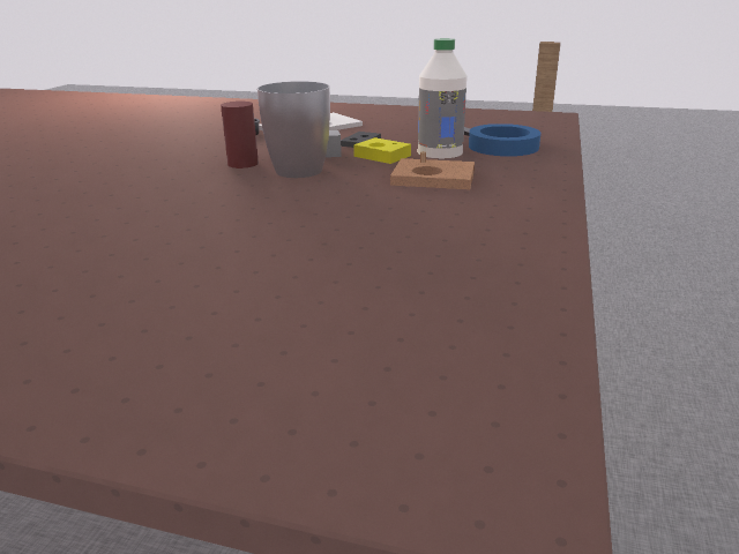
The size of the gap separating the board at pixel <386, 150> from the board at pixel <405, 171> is 2.4 centimeters.
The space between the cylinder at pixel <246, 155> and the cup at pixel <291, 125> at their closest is 2.5 centimeters.
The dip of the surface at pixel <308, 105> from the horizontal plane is 89°.
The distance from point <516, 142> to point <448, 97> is 12.4 centimeters.
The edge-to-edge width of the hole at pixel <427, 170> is 4.1 centimeters.
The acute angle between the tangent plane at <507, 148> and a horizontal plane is 90°.
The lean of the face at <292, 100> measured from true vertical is 1°.
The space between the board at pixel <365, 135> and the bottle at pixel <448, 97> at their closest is 8.4 centimeters.
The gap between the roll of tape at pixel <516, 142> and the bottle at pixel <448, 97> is 1.7 centimeters.
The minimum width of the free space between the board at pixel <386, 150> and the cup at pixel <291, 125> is 6.5 centimeters.
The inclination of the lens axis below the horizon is 27°.
